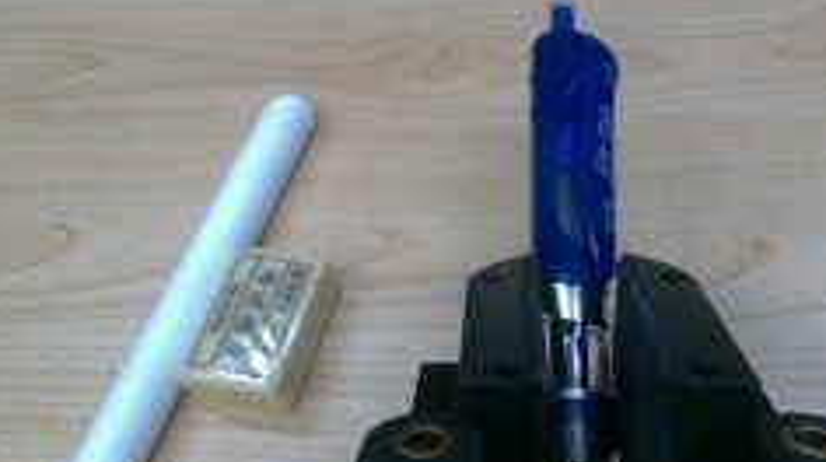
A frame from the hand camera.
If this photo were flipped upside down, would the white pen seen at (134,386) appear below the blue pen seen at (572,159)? no
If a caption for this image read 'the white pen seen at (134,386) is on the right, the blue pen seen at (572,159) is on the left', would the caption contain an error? yes
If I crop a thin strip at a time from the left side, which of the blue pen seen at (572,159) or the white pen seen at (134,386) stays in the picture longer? the blue pen
